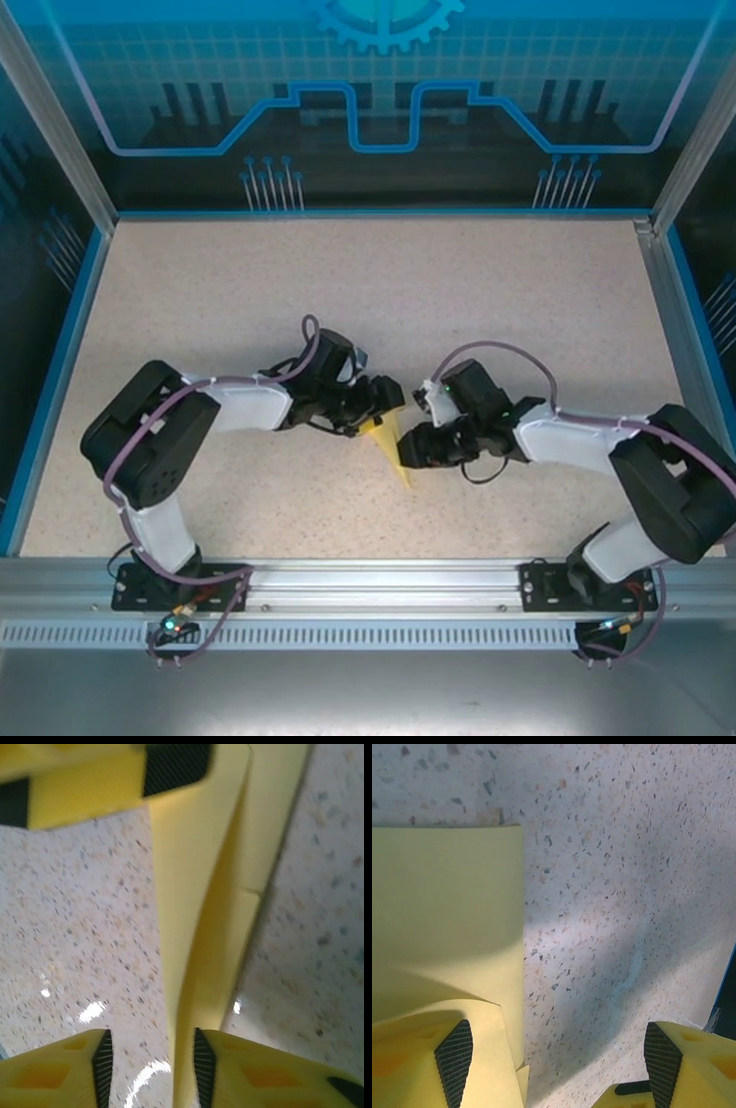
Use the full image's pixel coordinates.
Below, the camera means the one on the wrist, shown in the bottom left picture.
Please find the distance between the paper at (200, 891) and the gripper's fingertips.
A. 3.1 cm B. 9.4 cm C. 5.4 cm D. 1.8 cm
C
